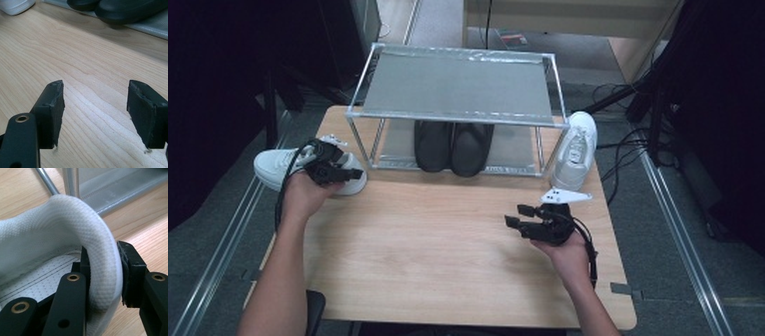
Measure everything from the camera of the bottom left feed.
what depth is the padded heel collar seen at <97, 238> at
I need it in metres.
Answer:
0.076 metres
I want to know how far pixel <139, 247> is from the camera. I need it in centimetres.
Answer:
16.0 centimetres
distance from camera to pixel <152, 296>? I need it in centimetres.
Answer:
6.4 centimetres
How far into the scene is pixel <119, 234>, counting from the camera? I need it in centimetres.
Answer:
16.3 centimetres
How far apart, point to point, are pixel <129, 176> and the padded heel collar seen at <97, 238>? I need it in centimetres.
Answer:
14.2 centimetres
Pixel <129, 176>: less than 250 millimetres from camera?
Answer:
yes
